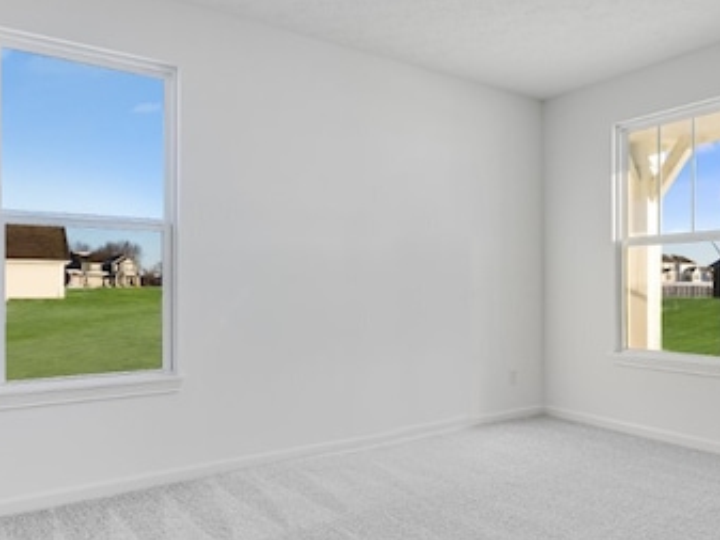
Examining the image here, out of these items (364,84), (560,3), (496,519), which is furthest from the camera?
(364,84)

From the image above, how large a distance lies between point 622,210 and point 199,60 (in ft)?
10.5

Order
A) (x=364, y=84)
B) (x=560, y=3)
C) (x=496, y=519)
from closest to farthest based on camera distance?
1. (x=496, y=519)
2. (x=560, y=3)
3. (x=364, y=84)

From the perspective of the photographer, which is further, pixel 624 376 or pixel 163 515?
pixel 624 376

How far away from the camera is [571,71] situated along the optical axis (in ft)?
15.3

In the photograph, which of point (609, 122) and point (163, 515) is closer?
point (163, 515)

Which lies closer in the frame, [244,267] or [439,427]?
[244,267]

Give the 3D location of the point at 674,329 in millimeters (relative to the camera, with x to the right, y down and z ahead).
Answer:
(2320, 440, 4491)

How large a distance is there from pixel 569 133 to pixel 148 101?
3265 millimetres

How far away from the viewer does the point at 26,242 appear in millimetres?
3367

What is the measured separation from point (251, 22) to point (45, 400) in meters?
2.45

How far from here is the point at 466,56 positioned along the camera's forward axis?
447 centimetres

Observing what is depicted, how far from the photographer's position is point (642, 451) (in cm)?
408

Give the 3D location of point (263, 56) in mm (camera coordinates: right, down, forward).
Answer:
(-581, -1323, 4020)

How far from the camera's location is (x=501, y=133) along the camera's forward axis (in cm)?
516

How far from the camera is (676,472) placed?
3.60m

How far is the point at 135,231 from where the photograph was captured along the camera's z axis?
3.66 m

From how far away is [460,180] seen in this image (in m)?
4.93

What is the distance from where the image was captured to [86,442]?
340 cm

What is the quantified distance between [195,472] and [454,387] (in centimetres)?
204

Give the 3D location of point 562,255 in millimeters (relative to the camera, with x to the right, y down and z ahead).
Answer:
(1713, -125, 5197)

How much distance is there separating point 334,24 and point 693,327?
321 cm

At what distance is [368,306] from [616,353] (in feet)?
6.40
